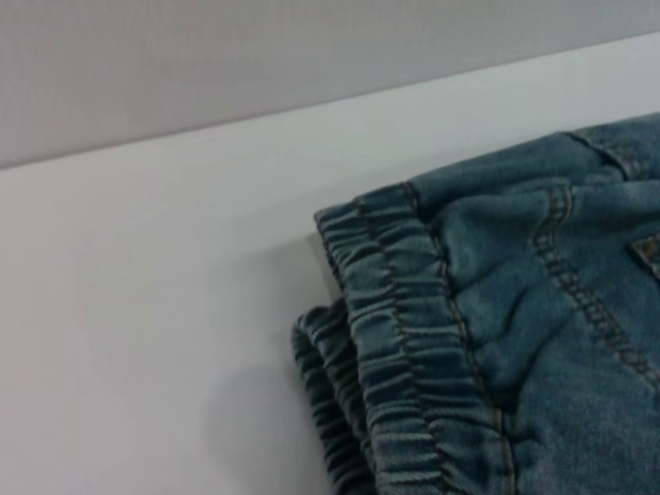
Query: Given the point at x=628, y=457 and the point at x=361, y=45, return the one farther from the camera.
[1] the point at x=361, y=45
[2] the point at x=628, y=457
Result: 1
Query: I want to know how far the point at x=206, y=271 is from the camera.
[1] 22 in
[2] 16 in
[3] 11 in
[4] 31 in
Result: 3
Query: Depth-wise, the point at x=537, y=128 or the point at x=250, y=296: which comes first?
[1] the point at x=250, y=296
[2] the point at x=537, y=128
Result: 1
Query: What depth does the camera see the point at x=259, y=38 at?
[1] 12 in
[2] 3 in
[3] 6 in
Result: 1
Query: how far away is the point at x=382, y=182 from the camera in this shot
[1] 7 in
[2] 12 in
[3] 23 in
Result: 2
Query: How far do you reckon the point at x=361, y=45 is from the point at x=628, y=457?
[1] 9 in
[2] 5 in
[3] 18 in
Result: 1
